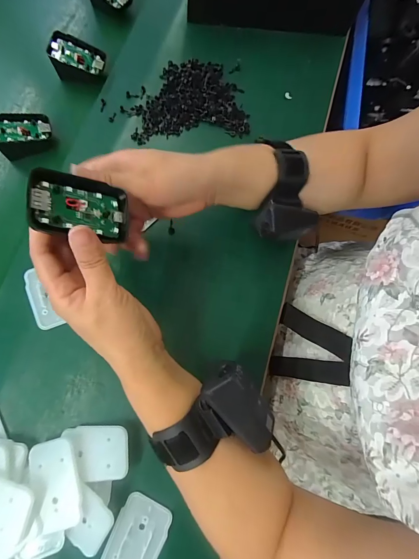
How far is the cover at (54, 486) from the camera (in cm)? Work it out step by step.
Opposite edges: (46, 441), (64, 530)
Physical size ≈ 7.8 cm
Size in the image = √((64 − 46)² + (530 − 441)²) = 91 px
Focal length ≈ 300 px
Depth = focal length × physical size / size in the image = 300 × 7.8 / 91 = 25.7 cm
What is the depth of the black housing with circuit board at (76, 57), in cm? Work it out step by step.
Opposite edges: (47, 55), (106, 55)
Physical size ≈ 7.9 cm
Size in the image = 106 − 47 = 59 px
Depth = focal length × physical size / size in the image = 300 × 7.9 / 59 = 40.2 cm
